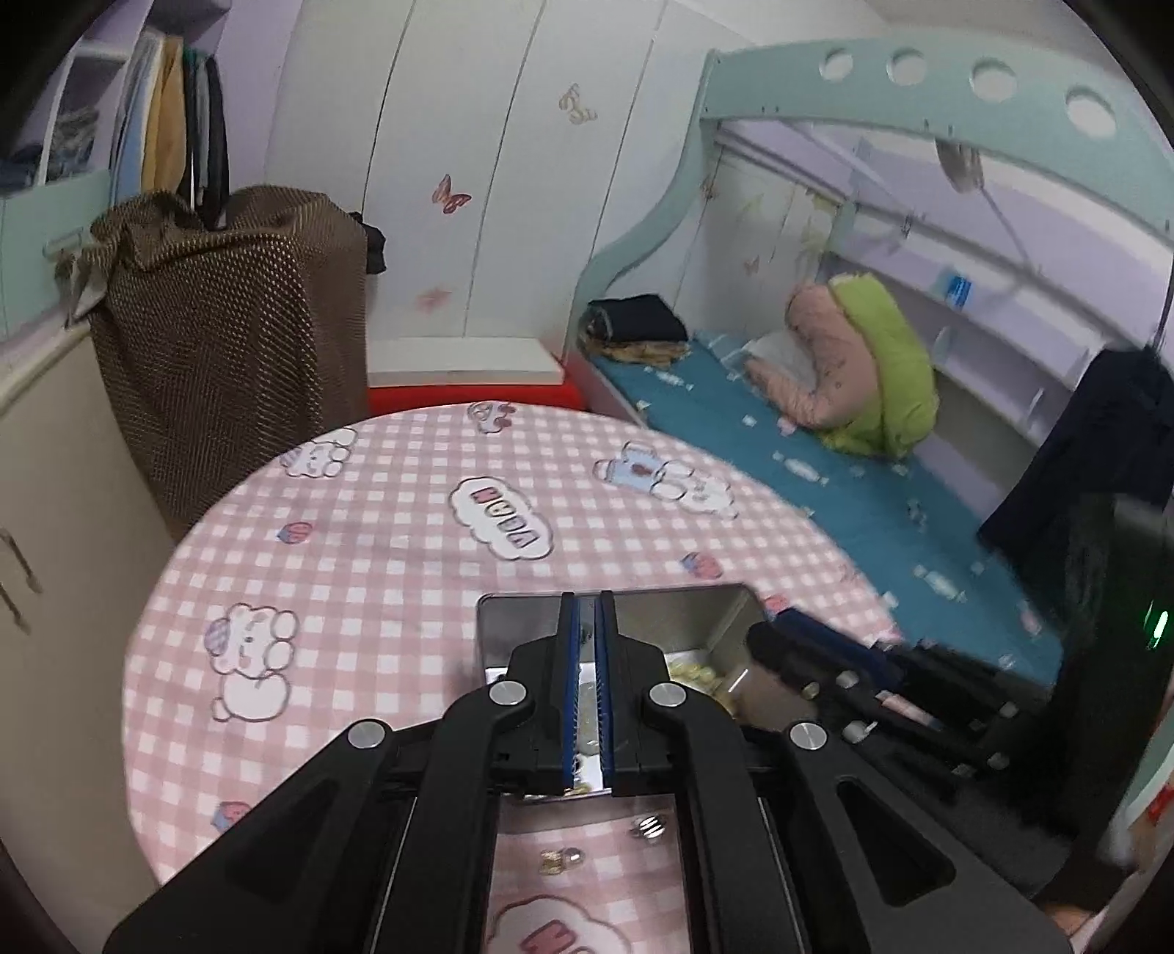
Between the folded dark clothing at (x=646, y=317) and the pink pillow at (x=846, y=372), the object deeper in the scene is the folded dark clothing.
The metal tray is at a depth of 10 in.
